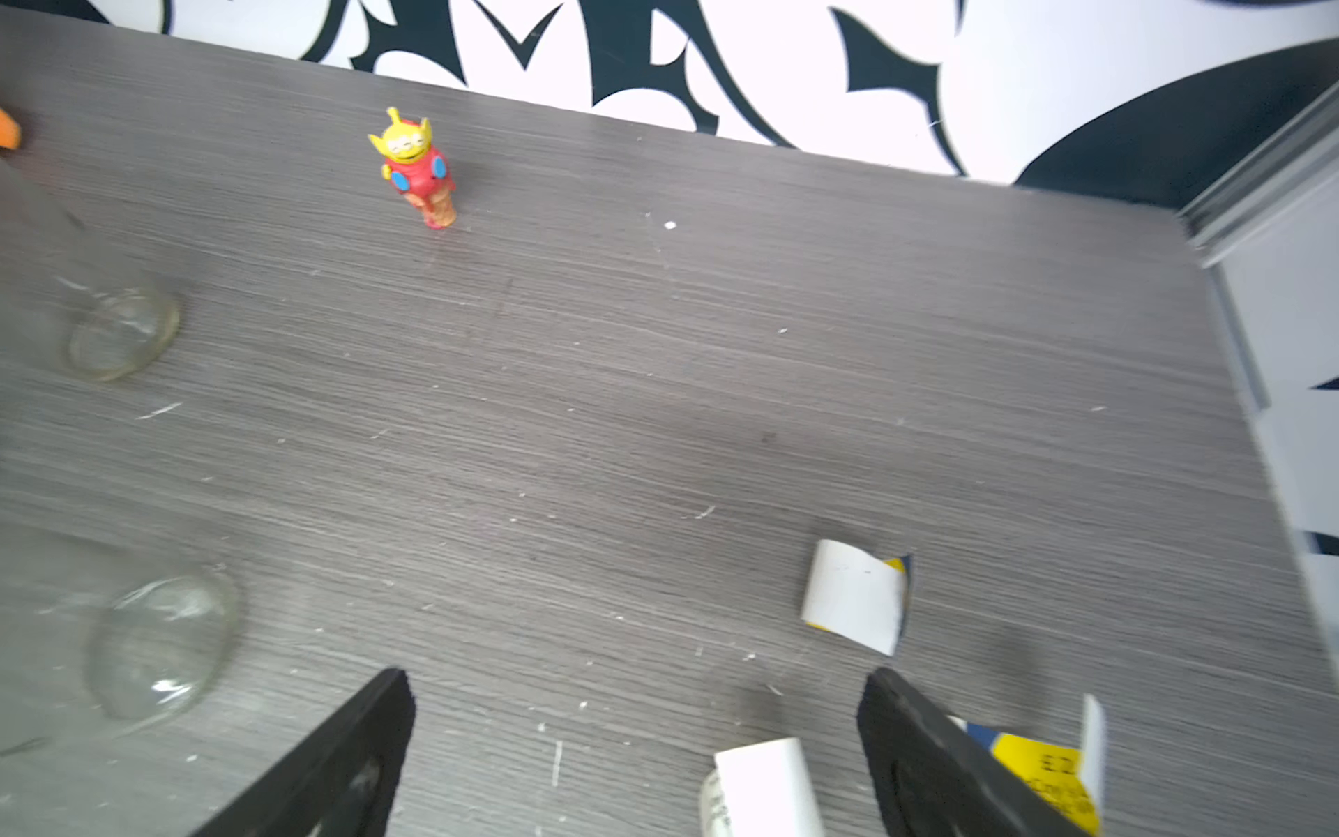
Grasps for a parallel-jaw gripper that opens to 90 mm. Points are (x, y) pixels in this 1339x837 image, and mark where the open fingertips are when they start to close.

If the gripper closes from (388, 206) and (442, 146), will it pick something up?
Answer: Yes

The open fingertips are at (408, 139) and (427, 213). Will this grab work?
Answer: Yes

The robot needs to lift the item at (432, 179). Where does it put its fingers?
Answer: [[354, 201], [477, 152]]

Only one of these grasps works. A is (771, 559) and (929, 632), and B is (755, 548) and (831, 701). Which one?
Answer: A

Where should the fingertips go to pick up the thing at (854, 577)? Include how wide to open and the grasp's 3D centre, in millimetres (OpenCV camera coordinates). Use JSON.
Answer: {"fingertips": [[786, 567], [913, 620]], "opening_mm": 67, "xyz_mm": [106, 83, 243]}

